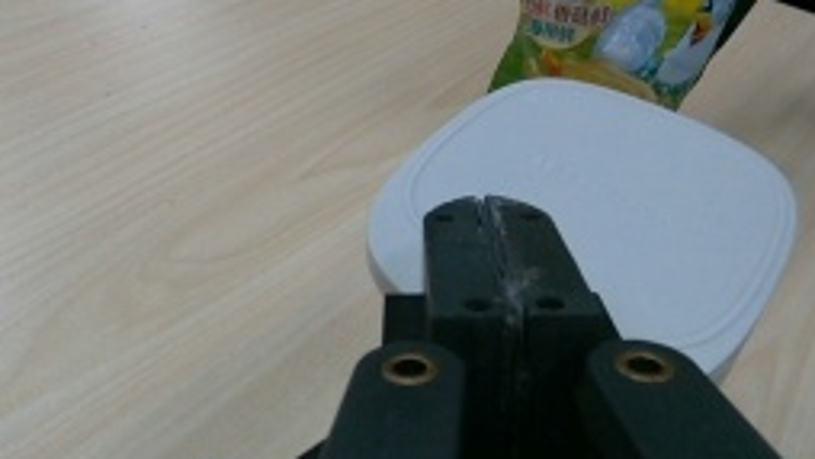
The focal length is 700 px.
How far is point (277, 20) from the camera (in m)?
0.43
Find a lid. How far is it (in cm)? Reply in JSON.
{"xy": [665, 200], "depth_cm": 15.5}
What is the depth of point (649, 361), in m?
0.07
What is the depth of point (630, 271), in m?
0.13
